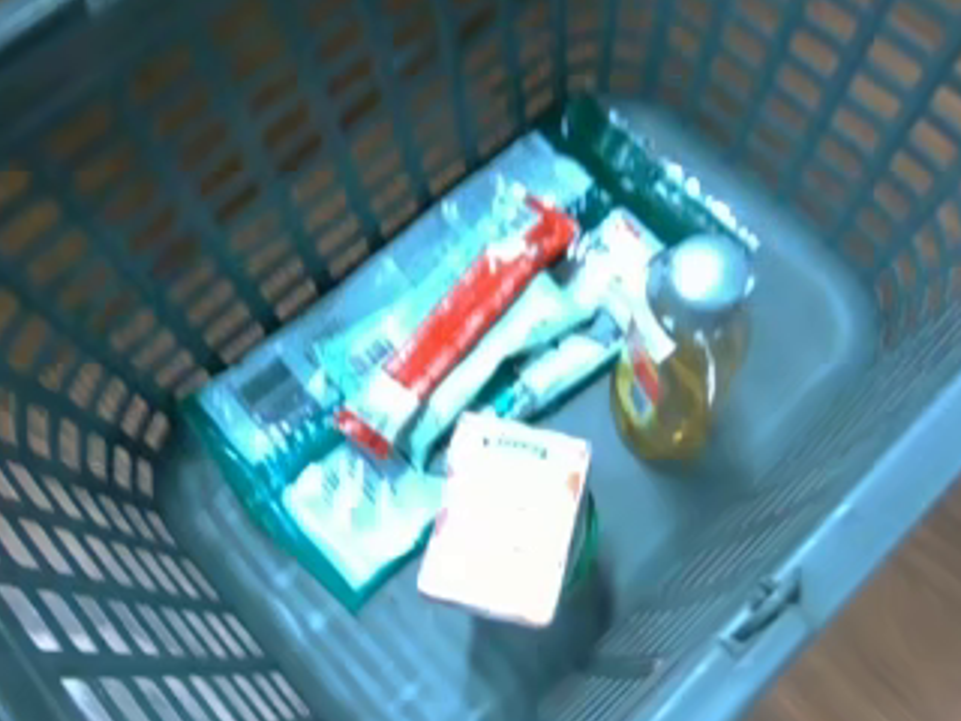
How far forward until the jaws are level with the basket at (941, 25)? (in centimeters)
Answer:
32.6
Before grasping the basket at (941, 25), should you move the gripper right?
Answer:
Yes.
